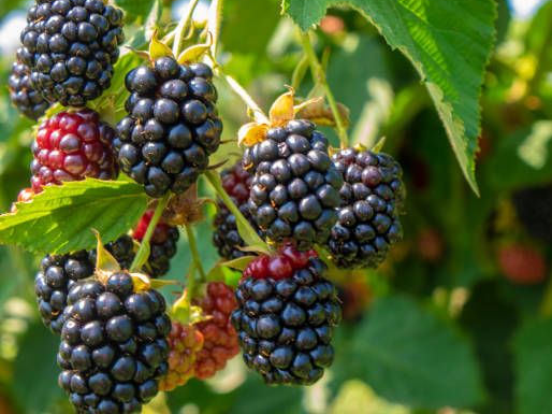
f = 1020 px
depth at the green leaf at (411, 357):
13.2 inches.
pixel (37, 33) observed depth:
7.9 inches.
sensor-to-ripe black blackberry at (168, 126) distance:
7.5 inches.
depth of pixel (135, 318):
7.5 inches.
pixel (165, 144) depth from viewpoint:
7.5 inches.
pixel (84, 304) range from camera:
7.4 inches.
